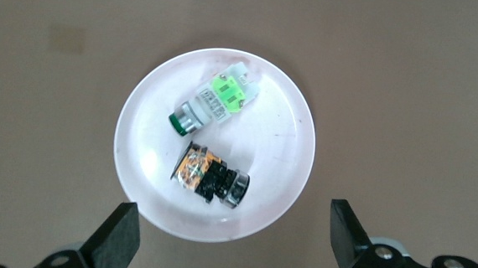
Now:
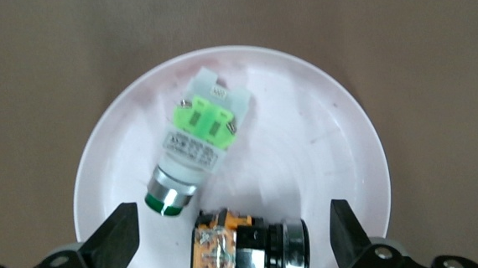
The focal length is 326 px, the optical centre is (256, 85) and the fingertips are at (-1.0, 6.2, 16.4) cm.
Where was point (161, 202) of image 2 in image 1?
[179, 122]
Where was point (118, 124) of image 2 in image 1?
[172, 67]
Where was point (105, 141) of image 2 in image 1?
[159, 73]
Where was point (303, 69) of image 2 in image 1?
[294, 91]
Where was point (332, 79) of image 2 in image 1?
[307, 106]
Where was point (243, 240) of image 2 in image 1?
[213, 169]
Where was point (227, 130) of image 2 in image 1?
[238, 103]
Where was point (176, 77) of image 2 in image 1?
[221, 57]
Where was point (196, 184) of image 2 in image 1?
[203, 124]
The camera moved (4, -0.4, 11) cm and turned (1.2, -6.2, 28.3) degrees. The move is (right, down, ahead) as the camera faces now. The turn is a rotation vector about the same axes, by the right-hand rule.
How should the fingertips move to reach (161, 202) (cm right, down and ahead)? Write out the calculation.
In image 1: (179, 122)
Lens distortion: small
Corrected for the turn = (179, 122) rotated by (-1.2, 6.2, -28.3) degrees = (242, 151)
Shift in x = 242 - 161 = 81 px
Pixels from centre = 242 - 256 = -14 px
Depth = (focal length · move right - pixels from centre · move ahead) / shift = (326 · 4 - (-14) · 11) / 81 = (1304 - (-154)) / 81 = 1458 / 81 = 18.0 cm
Right of the camera = (x - centre x) · depth / focal length = (161 - 256) · 18.0 / 326 = -5.2 cm
Down from the camera = (y - centre y) · depth / focal length = (202 - 85) · 18.0 / 326 = 6.5 cm
From the fingertips = (right, down, depth) - fingertips = (-5.2, 6.5, 18.0) - (-1.0, 6.2, 16.4) = (-4.2, 0.3, 1.6) cm
Is that point where the fingertips would close? maybe
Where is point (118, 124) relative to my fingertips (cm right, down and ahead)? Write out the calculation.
In image 1: (172, 67)
Lens distortion: small
Corrected for the turn = (172, 67) rotated by (-1.2, 6.2, -28.3) degrees = (210, 107)
Shift in x = 210 - 118 = 92 px
Pixels from centre = 210 - 256 = -46 px
Depth = (focal length · move right - pixels from centre · move ahead) / shift = (326 · 4 - (-46) · 11) / 92 = (1304 - (-506)) / 92 = 1810 / 92 = 19.7 cm
Right of the camera = (x - centre x) · depth / focal length = (118 - 256) · 19.7 / 326 = -8.3 cm
Down from the camera = (y - centre y) · depth / focal length = (124 - 85) · 19.7 / 326 = 2.4 cm
From the fingertips = (right, down, depth) - fingertips = (-8.3, 2.4, 19.7) - (-1.0, 6.2, 16.4) = (-7.3, -3.8, 3.3) cm
Is that point where the fingertips would close? no
